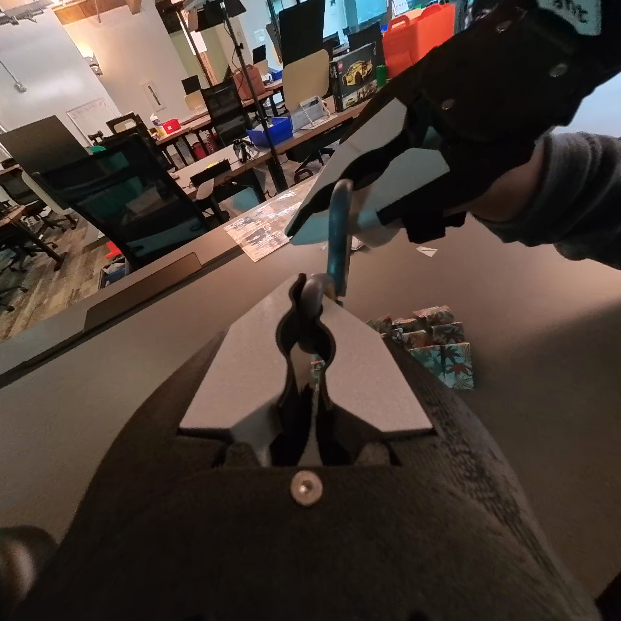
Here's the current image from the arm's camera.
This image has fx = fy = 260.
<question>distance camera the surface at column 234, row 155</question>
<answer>183.9 centimetres</answer>
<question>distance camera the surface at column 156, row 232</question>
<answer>128.8 centimetres</answer>
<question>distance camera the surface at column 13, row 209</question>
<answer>332.5 centimetres</answer>
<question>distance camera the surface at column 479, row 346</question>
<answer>26.5 centimetres</answer>
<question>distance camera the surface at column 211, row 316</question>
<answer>42.6 centimetres</answer>
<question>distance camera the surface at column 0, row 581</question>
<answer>21.8 centimetres</answer>
